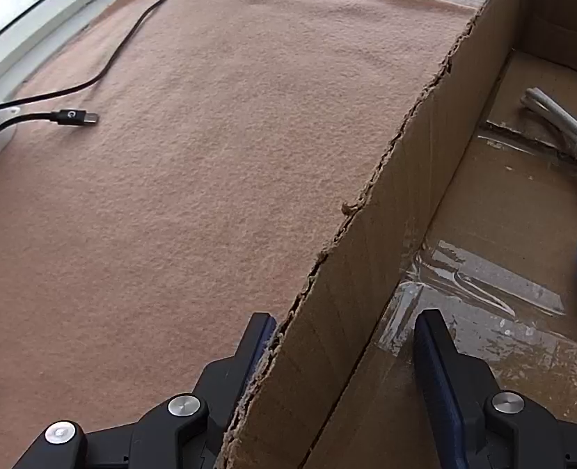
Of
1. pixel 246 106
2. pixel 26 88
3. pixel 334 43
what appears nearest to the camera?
pixel 246 106

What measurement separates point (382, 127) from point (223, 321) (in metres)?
0.110

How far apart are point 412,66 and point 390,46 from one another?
23mm

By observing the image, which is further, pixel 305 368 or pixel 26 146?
pixel 26 146

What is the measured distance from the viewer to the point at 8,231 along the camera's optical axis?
189 mm

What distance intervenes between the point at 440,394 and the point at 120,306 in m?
0.120

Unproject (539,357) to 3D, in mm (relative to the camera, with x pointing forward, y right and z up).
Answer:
(115, 78, -41)

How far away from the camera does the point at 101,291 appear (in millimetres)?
160

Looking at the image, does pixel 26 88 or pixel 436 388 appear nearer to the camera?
pixel 436 388

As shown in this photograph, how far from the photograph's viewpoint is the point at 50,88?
0.260 m

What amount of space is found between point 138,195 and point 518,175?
6.50 inches

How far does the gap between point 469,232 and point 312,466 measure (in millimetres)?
97

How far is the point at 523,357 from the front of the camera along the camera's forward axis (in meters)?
0.117

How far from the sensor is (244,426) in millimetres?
67

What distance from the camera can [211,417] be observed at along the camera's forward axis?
0.077 meters

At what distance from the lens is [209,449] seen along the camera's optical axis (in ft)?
0.240

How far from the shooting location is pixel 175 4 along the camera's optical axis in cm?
30.2

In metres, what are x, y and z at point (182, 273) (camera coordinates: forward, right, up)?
(0.159, -0.040, -0.015)

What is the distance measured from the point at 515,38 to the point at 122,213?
0.715ft

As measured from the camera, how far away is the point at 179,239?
0.168 m

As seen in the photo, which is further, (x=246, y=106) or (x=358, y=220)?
(x=246, y=106)

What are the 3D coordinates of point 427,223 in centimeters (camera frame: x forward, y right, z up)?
(14.5, 4.9, 0.4)

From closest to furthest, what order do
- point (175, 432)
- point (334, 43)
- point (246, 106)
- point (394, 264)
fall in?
point (175, 432), point (394, 264), point (246, 106), point (334, 43)
